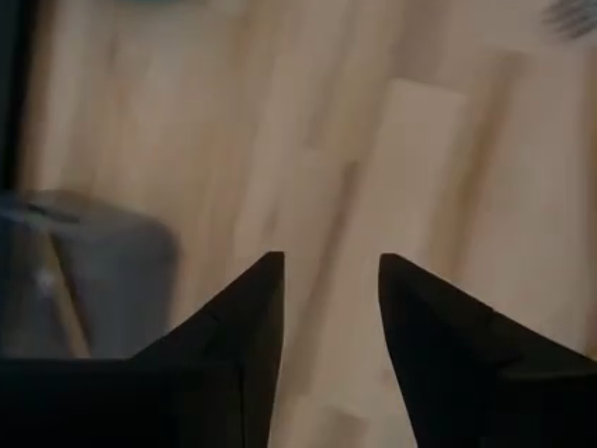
- measured fingertip distance to the grey bin seen at (55, 246): 29.2 centimetres
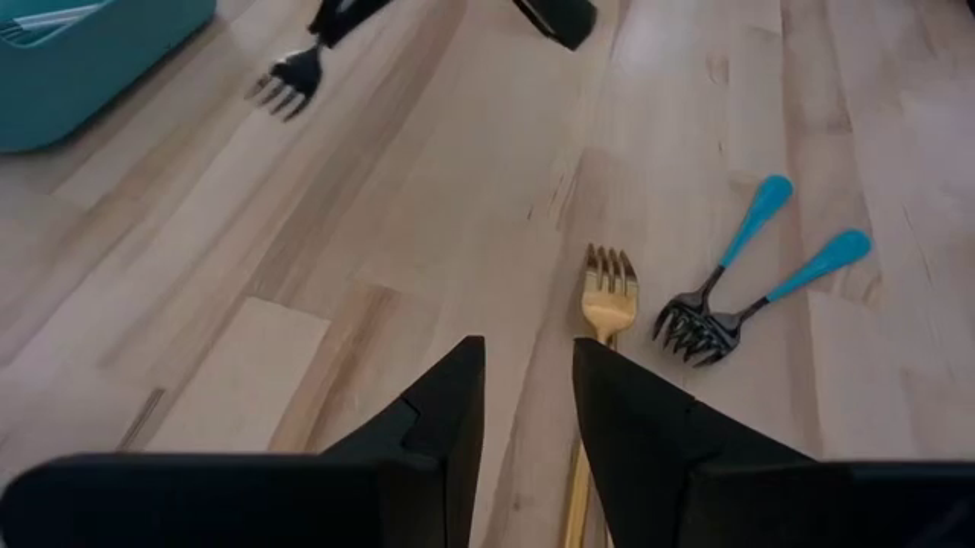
- measured fingertip distance to the blue-handled forks seen at (817, 265): 24.6 centimetres
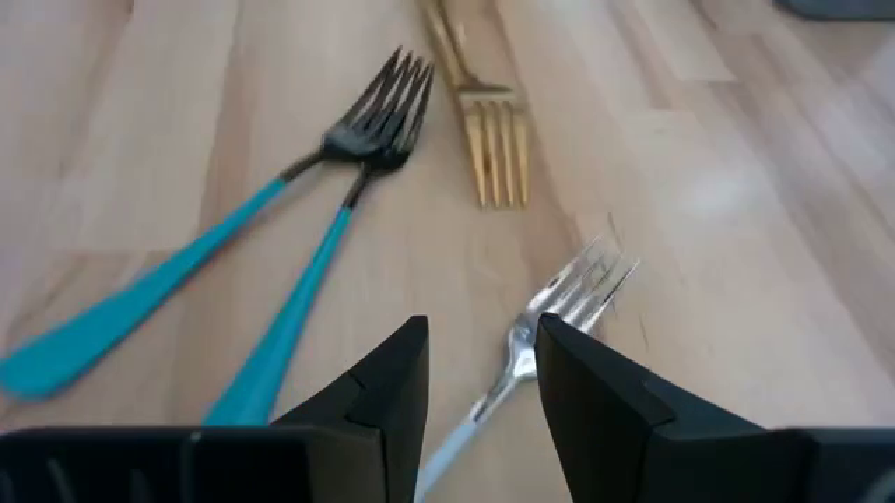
- measured fingertip distance to the orange-handled silver fork seen at (585, 285): 7.2 centimetres
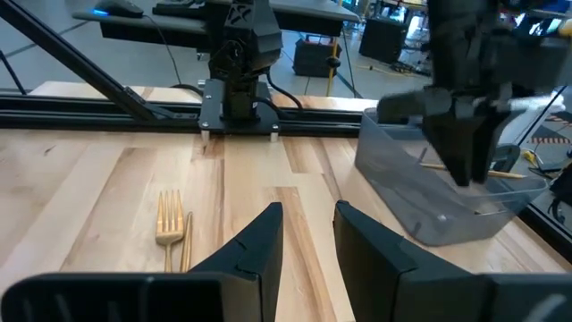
- measured fingertip distance to the grey bin seen at (447, 191): 23.2 centimetres
